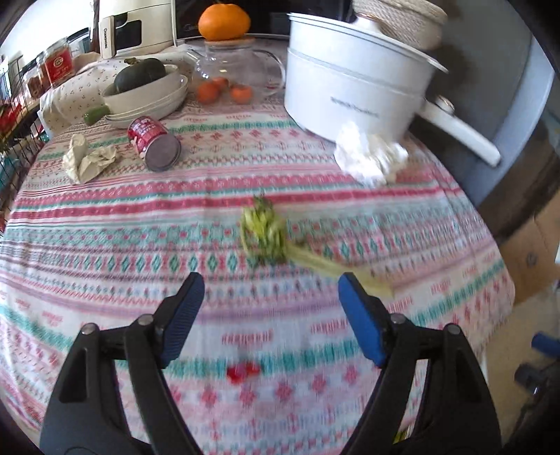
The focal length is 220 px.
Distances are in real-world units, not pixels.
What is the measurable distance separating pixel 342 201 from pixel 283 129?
0.146m

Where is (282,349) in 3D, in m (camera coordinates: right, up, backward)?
(0.009, -0.098, -0.143)

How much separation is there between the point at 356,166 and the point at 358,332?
20.1 cm

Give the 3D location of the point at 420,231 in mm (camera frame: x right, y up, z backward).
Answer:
(182, -12, -216)

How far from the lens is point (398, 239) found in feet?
0.682

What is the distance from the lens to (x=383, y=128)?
0.779 feet

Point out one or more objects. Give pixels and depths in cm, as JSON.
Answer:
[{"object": "white pot", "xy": [350, 80], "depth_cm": 19.5}]

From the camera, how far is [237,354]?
137 millimetres

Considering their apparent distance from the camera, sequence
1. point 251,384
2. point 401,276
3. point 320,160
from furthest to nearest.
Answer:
point 320,160 > point 401,276 > point 251,384

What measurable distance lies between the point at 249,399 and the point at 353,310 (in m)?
0.107

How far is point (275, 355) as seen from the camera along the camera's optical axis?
0.140 meters

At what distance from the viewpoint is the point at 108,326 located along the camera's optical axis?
5.09 inches

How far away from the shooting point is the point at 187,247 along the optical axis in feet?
0.601

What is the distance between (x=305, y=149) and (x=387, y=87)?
0.138m

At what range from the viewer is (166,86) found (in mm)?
263

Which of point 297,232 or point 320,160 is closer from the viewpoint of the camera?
point 297,232

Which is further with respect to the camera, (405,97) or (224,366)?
(405,97)

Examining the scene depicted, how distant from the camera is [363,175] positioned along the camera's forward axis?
23.3 centimetres
